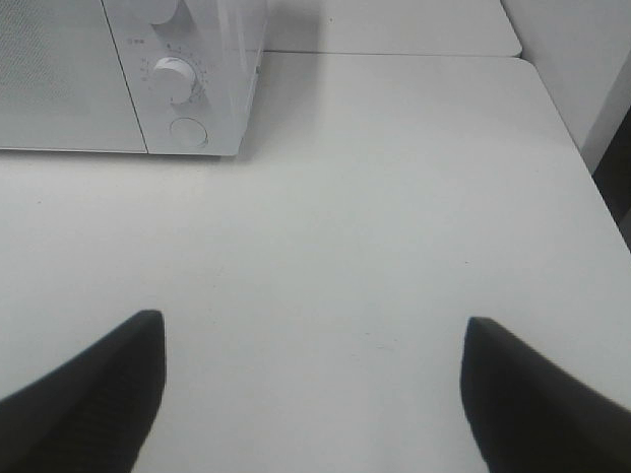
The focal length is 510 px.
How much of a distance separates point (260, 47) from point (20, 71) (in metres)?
0.276

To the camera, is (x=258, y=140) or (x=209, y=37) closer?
(x=209, y=37)

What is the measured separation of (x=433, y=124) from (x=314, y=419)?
359 mm

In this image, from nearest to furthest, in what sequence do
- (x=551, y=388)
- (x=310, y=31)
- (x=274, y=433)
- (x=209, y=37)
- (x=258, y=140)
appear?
(x=551, y=388) < (x=274, y=433) < (x=209, y=37) < (x=258, y=140) < (x=310, y=31)

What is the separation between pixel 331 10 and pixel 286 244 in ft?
1.518

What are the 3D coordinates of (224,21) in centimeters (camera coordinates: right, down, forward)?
(-7.6, -17.8, 41.8)

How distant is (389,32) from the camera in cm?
70.8

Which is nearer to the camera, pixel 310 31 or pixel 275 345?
pixel 275 345

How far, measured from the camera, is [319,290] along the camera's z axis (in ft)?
1.371

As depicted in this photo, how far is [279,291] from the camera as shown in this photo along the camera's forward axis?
1.369 feet

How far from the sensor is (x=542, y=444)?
90 millimetres

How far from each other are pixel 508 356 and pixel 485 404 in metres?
0.015

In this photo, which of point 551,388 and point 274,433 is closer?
point 551,388

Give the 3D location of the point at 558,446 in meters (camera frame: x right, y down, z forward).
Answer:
(0.039, 0.034, 0.085)

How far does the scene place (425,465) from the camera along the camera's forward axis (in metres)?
0.330

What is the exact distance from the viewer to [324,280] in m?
0.425

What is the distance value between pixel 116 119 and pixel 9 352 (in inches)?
8.66

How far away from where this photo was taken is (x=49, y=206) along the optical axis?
0.482 metres

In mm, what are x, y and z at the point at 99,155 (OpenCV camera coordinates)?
(-224, -84, 529)

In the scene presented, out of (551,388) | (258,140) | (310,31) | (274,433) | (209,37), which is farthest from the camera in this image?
(310,31)

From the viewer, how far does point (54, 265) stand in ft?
1.434

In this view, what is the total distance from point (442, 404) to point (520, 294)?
12.1 cm

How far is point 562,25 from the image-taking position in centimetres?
58.3
